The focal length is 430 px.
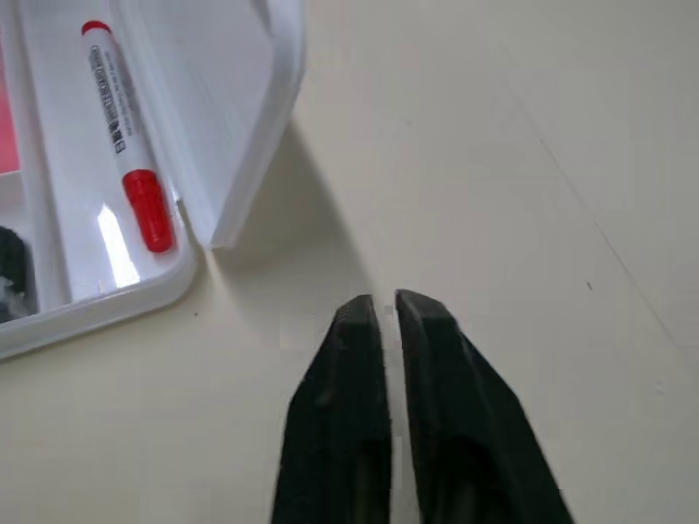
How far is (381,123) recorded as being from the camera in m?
0.21

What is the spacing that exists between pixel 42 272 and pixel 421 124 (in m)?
0.18

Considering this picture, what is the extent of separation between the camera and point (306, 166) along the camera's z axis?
195 mm

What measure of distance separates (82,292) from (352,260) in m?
0.10

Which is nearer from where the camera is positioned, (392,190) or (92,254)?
(92,254)

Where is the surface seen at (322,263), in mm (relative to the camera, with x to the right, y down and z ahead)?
(-9, 1, 174)

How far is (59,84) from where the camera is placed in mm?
192

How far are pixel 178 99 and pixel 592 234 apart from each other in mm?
194

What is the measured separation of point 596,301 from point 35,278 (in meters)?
0.22

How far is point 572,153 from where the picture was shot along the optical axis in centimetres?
22.5

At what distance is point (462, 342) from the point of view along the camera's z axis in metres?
0.08

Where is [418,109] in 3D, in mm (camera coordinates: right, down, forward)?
(39, -79, 223)

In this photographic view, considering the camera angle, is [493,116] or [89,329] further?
[493,116]

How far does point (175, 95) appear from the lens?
0.561 ft

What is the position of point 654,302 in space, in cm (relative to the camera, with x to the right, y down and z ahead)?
(13.9, 1.9, 19.1)

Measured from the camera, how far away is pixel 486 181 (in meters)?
0.21

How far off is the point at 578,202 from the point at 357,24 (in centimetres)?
15.6

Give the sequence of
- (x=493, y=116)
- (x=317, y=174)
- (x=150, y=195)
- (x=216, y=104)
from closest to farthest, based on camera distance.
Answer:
(x=216, y=104) < (x=150, y=195) < (x=317, y=174) < (x=493, y=116)

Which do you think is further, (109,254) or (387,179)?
(387,179)

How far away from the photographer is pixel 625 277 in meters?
0.20

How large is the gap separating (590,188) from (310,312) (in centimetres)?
15.7

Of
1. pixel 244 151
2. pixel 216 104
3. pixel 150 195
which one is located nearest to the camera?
pixel 244 151

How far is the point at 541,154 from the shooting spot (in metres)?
0.22
